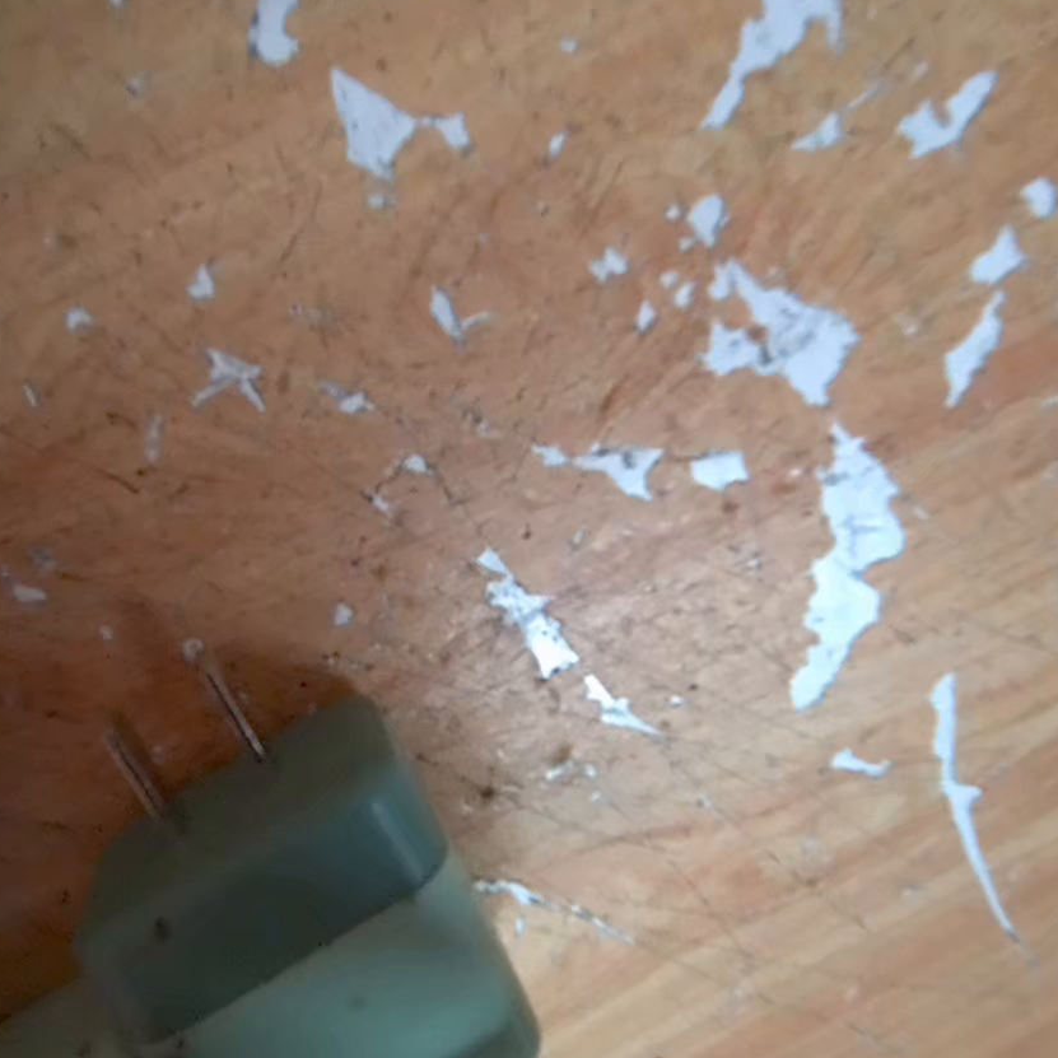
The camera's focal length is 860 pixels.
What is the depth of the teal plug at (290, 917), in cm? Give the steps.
Real size ≈ 4.0 cm
Opposite edges: (119, 1025), (439, 825)
Size in the image = √((439 − 119)² + (1025 − 825)²) = 377 px
Distance = focal length × real size ÷ size in the image = 860 × 4.0 ÷ 377 = 9.1 cm
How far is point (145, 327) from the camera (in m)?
0.100
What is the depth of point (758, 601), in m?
0.124
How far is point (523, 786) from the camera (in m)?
0.124
